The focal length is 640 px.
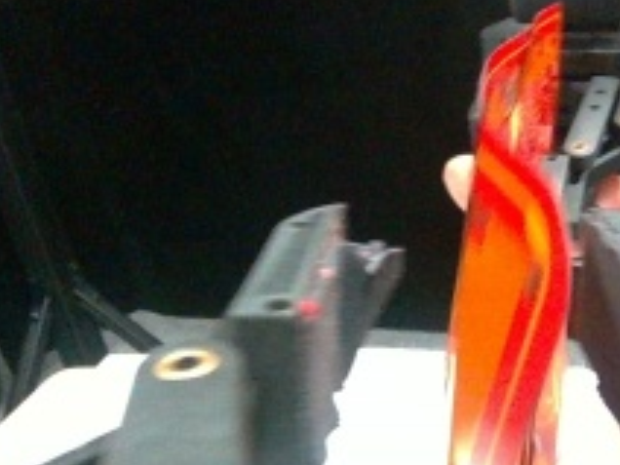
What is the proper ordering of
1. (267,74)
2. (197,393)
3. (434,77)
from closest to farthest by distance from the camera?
(197,393) → (434,77) → (267,74)

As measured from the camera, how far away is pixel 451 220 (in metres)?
1.27

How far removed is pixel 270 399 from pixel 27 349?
167.2 centimetres

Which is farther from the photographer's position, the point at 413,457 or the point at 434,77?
the point at 434,77

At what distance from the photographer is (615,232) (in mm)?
91

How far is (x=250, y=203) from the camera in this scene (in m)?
1.43

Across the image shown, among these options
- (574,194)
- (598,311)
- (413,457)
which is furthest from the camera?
(413,457)

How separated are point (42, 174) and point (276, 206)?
55.7 cm

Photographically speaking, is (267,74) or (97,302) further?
(97,302)

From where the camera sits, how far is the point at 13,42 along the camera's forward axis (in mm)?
1435

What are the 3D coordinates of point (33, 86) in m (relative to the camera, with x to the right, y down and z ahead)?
(-0.582, -0.313, 1.466)

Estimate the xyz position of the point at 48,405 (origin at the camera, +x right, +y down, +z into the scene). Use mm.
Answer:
(-247, 166, 650)

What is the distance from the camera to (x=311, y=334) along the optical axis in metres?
0.08

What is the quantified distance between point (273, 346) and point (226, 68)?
1280mm

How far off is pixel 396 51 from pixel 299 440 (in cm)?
115.5

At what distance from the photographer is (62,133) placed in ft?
4.92

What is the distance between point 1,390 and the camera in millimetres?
1813

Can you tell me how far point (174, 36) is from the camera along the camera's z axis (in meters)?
1.31

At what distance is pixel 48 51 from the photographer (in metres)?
1.43

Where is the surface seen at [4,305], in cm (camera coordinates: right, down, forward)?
(-69.5, 17.0, 158.5)

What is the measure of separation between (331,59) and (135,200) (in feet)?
1.94

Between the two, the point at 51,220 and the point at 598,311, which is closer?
the point at 598,311

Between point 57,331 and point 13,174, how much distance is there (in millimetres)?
403
